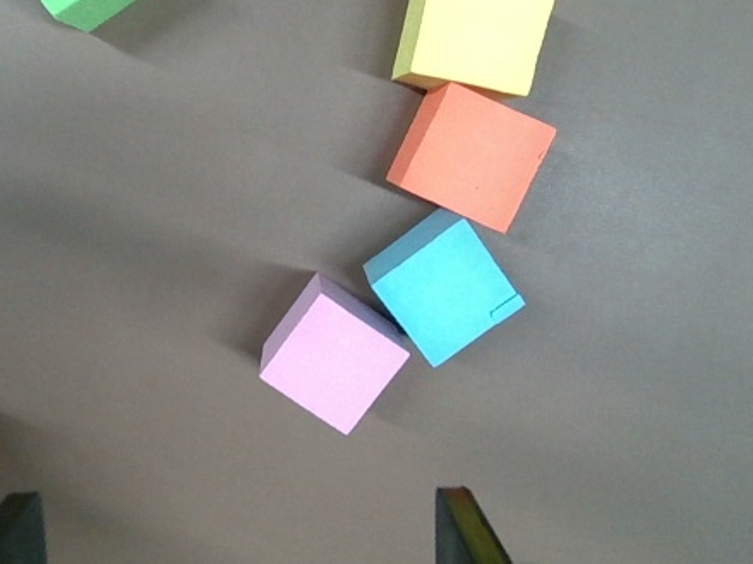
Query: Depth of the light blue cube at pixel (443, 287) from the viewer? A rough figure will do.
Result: About 36 cm
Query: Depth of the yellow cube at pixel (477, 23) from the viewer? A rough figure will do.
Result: About 33 cm
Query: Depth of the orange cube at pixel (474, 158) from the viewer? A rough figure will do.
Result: About 34 cm
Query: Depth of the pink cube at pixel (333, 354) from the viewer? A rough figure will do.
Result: About 36 cm
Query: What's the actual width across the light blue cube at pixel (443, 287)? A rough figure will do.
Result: About 6 cm
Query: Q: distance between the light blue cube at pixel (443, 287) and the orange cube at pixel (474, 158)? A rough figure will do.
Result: About 7 cm
